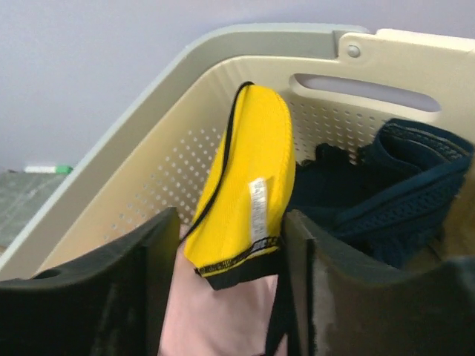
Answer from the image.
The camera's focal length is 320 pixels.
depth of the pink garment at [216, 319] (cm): 21.9
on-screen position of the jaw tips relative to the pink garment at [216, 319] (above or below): above
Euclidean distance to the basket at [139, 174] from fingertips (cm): 13.8
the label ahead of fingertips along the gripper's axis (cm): 1.8
